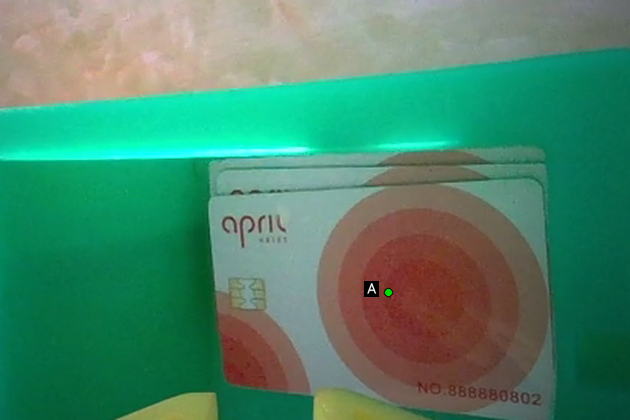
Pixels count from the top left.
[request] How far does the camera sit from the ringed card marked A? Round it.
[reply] ~14 cm.
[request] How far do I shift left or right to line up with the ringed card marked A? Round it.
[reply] Right by 3 cm.
